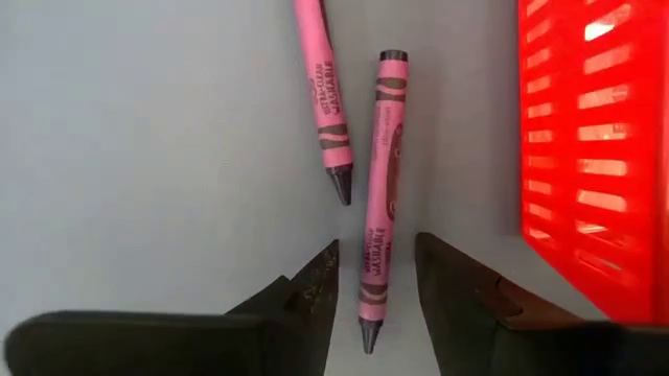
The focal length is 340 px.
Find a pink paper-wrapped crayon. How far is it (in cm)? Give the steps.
Position in the image: (382, 188)
Endpoints: (369, 353), (394, 50)
Size in the image = sqrt((394 - 369)^2 + (353 - 50)^2) = 304 px
Real size ≈ 9.1 cm
Depth = focal length * real size / size in the image = 340 * 9.1 / 304 = 10.2 cm
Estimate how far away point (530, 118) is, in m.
0.100
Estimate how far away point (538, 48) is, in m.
0.092
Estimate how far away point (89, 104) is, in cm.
9.7
